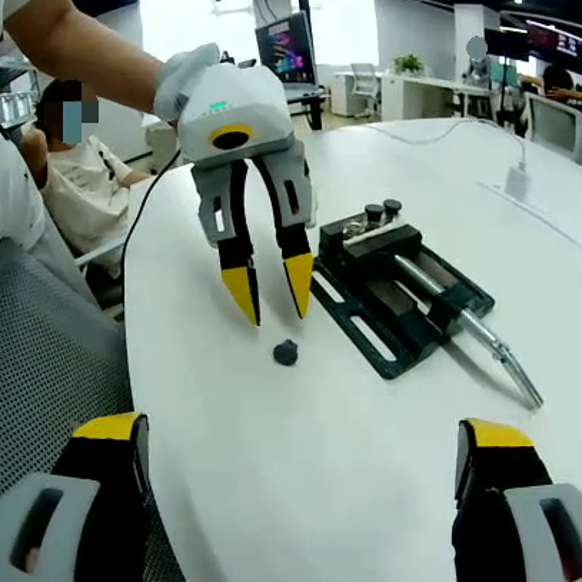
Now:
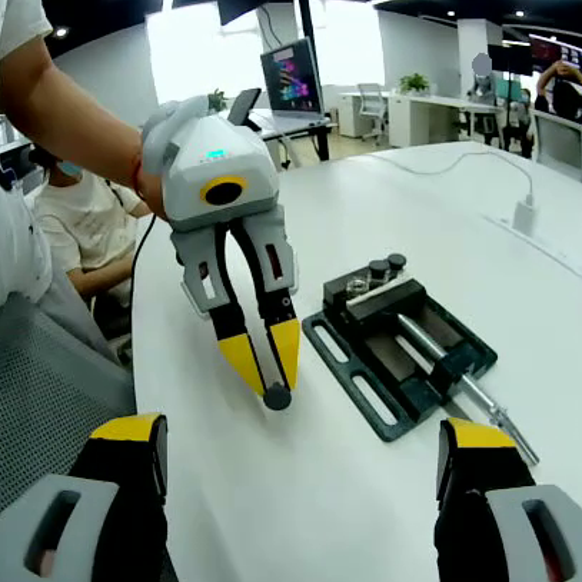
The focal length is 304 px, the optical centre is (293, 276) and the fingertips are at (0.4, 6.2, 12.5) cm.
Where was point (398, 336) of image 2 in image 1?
[394, 280]
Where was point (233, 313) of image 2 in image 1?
[240, 246]
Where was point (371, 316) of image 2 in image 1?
[368, 255]
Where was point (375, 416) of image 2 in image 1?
[374, 354]
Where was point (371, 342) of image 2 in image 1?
[367, 282]
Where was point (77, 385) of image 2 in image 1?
[67, 332]
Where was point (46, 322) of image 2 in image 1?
[37, 268]
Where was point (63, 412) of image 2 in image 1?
[51, 357]
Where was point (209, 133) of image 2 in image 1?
[220, 80]
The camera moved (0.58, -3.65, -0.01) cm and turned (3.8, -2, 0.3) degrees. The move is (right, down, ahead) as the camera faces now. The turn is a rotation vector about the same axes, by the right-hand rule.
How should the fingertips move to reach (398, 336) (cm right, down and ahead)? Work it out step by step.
In image 1: (394, 280)
Lens distortion: too large to triangulate
Depth ≈ 25.5 cm
Right of the camera ≈ 9.3 cm
Down from the camera ≈ 5.3 cm
Offset = (right, down, depth) - fingertips = (9.3, 5.3, 25.5) - (0.4, 6.2, 12.5) = (8.9, -0.9, 13.0) cm
Between the fingers? no
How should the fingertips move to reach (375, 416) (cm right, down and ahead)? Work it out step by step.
In image 1: (374, 354)
Lens distortion: too large to triangulate
Depth ≈ 21.3 cm
Right of the camera ≈ 6.4 cm
Down from the camera ≈ 10.9 cm
Offset = (right, down, depth) - fingertips = (6.4, 10.9, 21.3) - (0.4, 6.2, 12.5) = (6.0, 4.7, 8.8) cm
Between the fingers? no
